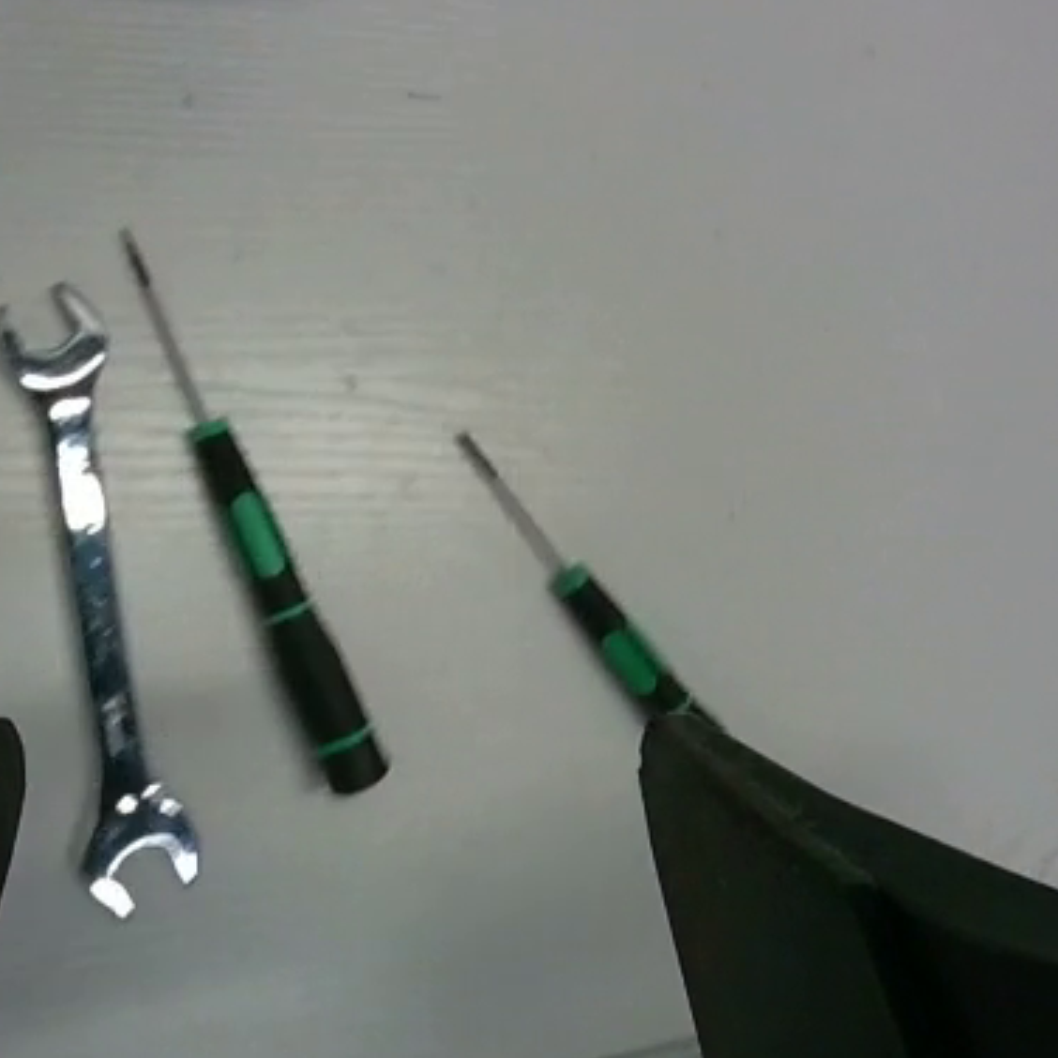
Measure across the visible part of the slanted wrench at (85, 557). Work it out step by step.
Actual span ≈ 12.3 cm
Endpoints: (48, 349), (139, 850)
Span in pixels = √((139 - 48)² + (850 - 349)²) = 509 px
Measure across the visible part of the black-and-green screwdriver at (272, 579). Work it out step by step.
Actual span ≈ 14.9 cm
Endpoints: (123, 231), (363, 790)
Span in pixels = √((363 - 123)² + (790 - 231)²) = 608 px
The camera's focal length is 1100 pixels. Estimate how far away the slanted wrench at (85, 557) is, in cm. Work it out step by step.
Distance from the camera = focal length · actual span / span in pixels = 1100 · 12.3 / 509 = 26.6 cm
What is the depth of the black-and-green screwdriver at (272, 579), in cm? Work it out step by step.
Distance from the camera = focal length · actual span / span in pixels = 1100 · 14.9 / 608 = 27.0 cm
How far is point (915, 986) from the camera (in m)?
0.076
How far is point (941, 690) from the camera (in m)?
0.364
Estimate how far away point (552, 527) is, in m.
0.308
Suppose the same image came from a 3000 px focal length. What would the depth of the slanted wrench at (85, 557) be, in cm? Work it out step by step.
Distance from the camera = focal length · actual span / span in pixels = 3000 · 12.3 / 509 = 72.5 cm
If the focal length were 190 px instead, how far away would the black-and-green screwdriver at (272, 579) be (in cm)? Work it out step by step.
Distance from the camera = focal length · actual span / span in pixels = 190 · 14.9 / 608 = 4.7 cm
